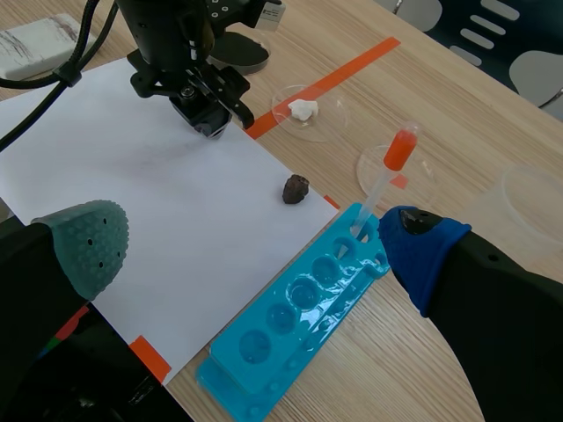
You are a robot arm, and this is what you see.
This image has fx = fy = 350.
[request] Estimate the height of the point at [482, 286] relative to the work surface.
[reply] 21.3 cm
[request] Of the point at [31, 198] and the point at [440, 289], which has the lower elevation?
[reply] the point at [31, 198]
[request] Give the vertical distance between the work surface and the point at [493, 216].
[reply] 2.9 cm
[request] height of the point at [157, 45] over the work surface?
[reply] 11.0 cm
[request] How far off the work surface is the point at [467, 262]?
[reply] 21.1 cm
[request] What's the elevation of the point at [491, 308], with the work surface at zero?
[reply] 21.3 cm
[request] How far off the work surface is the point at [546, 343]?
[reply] 22.3 cm
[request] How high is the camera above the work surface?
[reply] 27.8 cm
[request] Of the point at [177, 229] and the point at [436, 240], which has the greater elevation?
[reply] the point at [436, 240]
